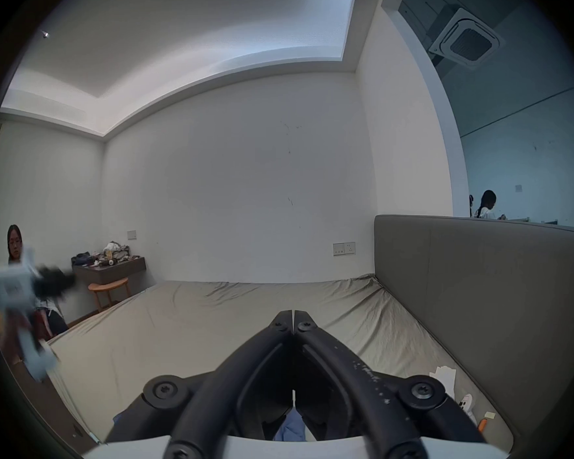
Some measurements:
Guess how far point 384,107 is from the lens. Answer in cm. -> 94.7
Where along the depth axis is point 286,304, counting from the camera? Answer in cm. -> 109.3
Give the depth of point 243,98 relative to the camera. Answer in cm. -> 138.8
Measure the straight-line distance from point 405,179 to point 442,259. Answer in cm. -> 54.4
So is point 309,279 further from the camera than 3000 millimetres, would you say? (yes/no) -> No
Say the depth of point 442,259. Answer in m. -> 0.514
